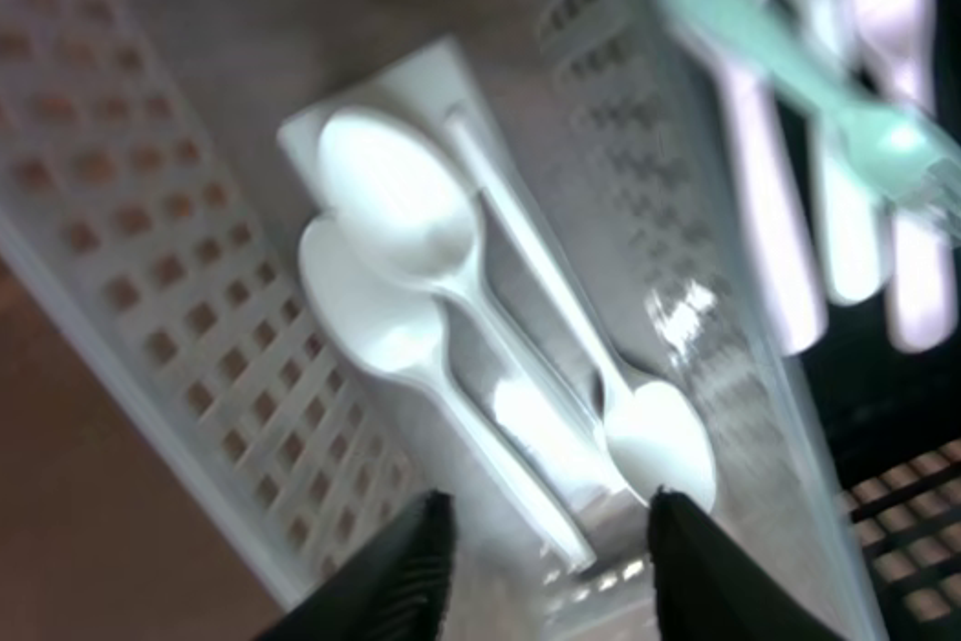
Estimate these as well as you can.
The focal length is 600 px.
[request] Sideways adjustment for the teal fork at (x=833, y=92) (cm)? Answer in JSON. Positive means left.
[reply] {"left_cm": -8.9}
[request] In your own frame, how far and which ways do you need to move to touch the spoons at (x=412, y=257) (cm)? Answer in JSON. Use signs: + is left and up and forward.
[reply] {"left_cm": 4.0, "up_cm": 0.6, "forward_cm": 10.3}
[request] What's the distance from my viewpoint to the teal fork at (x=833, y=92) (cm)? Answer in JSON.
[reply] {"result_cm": 18.0}
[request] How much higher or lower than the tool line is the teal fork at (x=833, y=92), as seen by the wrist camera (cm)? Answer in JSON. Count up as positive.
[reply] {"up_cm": 5.3}
